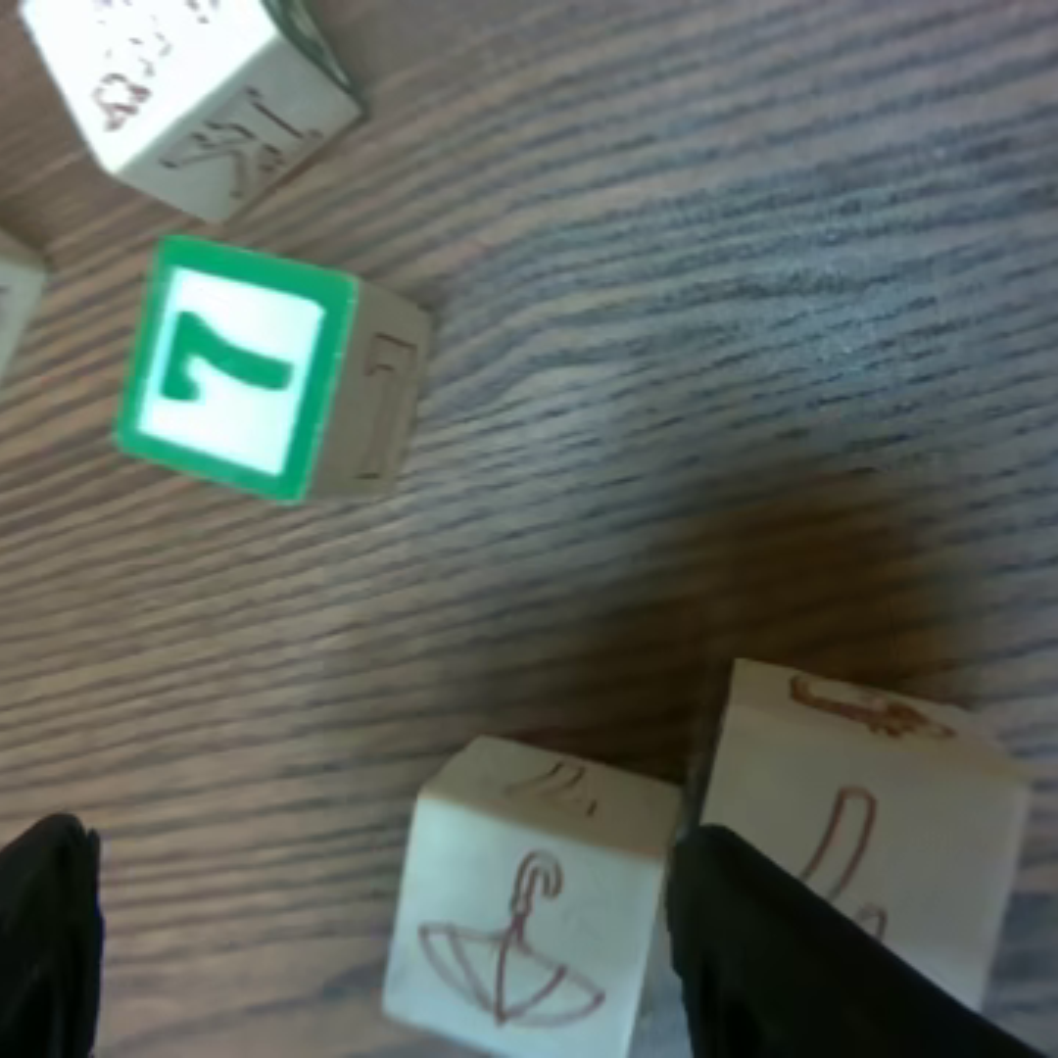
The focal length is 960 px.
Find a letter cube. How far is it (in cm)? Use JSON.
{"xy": [204, 86], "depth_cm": 12.1}
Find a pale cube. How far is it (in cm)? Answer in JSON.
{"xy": [871, 792], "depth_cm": 9.7}
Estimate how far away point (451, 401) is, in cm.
14.3
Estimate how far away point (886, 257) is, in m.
0.122
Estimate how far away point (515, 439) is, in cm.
13.9
